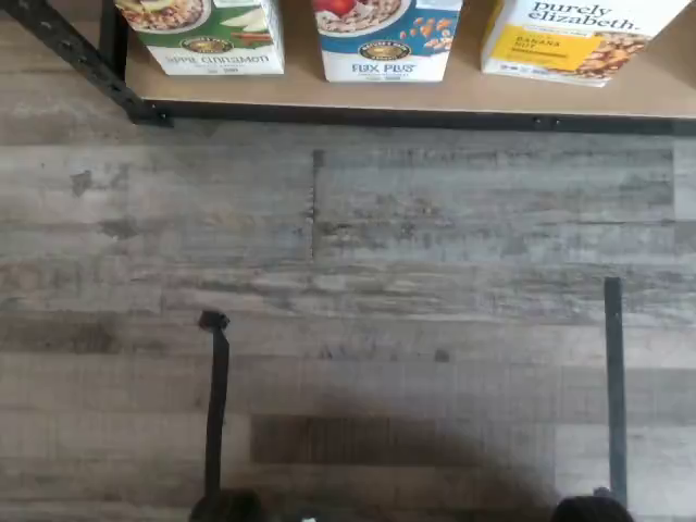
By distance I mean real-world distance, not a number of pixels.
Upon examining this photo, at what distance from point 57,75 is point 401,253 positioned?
1.557 feet

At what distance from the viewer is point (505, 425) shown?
76.2cm

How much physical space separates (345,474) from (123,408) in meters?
0.274

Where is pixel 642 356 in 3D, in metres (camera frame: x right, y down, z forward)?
(0.329, 0.096, 0.761)

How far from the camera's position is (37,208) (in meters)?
0.799

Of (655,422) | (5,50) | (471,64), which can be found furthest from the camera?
(5,50)

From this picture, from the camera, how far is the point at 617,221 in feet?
2.533

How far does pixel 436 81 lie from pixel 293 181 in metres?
0.207

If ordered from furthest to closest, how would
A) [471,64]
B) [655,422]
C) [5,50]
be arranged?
[5,50], [655,422], [471,64]

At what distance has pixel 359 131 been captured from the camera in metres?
0.788

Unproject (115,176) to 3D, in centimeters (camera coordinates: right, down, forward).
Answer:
(-29.2, -11.6, 79.7)

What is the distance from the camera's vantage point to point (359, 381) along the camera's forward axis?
0.771 metres

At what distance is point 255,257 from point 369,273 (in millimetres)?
138

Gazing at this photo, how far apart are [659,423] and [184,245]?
592mm

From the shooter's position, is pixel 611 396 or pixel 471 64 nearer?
pixel 471 64

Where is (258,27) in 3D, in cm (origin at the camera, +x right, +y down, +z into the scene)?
(-9.0, -22.2, 59.9)

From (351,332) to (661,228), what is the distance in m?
0.382

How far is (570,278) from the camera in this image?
2.522ft

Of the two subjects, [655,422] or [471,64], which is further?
[655,422]

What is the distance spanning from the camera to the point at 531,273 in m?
0.770

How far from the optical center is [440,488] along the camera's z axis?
2.500ft

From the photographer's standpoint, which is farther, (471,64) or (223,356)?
(223,356)

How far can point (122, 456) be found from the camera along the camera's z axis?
0.778m
